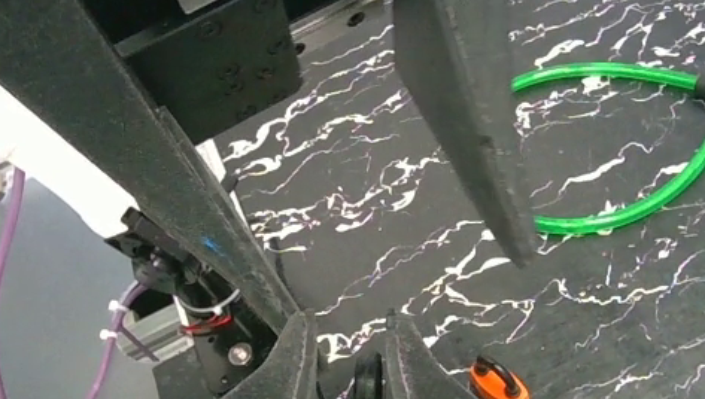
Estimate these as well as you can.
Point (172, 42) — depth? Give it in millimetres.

Around 152 millimeters.

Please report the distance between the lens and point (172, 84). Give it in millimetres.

Around 163 millimeters.

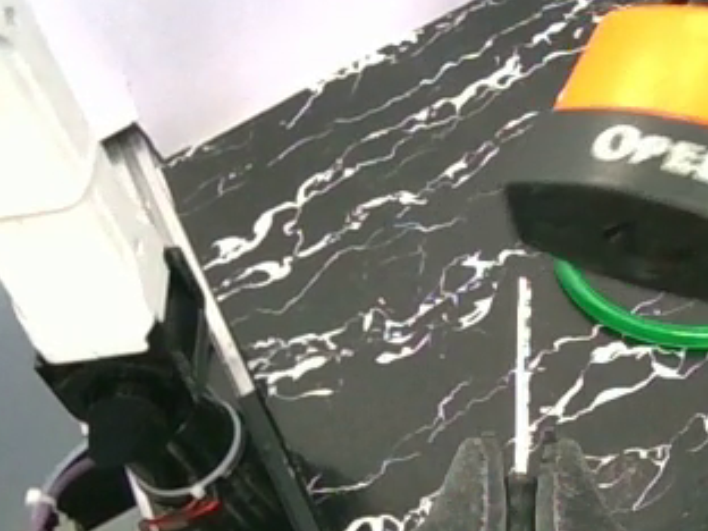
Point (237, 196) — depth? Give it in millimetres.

Around 738 millimeters.

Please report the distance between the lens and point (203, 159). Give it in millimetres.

Around 779 millimeters.

